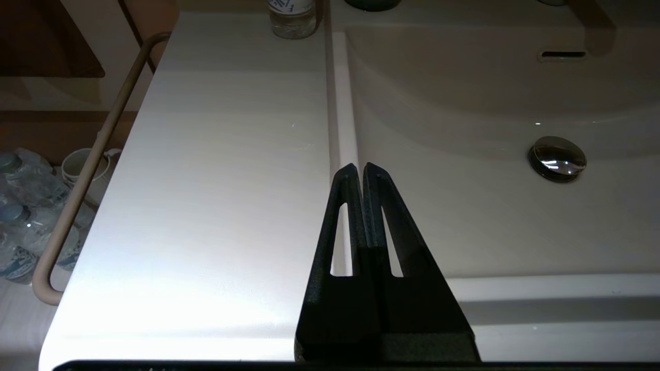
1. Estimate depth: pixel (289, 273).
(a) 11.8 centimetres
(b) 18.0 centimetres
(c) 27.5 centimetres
(c) 27.5 centimetres
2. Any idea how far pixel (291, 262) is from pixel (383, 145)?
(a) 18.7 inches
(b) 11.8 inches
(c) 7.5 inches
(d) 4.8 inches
(c) 7.5 inches
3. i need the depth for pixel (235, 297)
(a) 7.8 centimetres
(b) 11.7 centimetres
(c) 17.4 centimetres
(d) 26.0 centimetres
(d) 26.0 centimetres
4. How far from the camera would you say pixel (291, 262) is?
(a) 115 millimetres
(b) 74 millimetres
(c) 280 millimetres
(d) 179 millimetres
(c) 280 millimetres
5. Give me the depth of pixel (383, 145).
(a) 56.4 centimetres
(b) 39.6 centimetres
(b) 39.6 centimetres
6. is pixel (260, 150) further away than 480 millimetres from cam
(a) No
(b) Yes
(a) No
